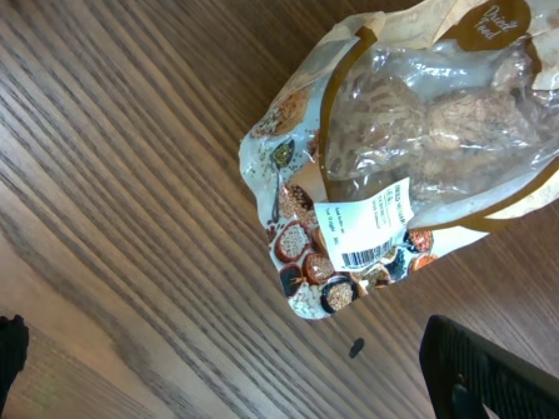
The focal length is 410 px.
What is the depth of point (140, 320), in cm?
21.1
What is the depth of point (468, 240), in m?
0.199
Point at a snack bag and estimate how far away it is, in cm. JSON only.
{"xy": [439, 123], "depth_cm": 14.6}
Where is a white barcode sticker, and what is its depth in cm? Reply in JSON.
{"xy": [362, 224], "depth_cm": 16.6}
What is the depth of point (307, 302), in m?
0.200
